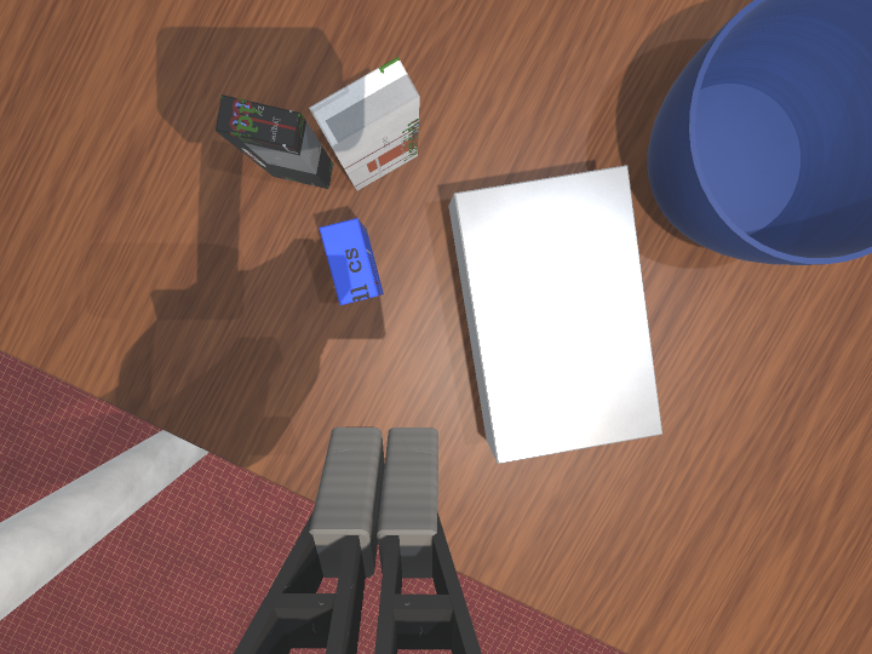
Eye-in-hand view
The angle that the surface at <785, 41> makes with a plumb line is 14°.
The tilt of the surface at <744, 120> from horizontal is 0°.
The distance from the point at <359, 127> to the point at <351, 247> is 0.06 m.
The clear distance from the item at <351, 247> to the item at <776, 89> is 0.16 m.
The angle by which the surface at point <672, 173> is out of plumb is 5°.
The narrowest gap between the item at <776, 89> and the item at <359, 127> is 0.12 m.
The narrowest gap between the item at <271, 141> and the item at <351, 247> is 0.03 m.
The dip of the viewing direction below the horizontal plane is 85°.
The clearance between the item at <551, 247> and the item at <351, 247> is 0.05 m.
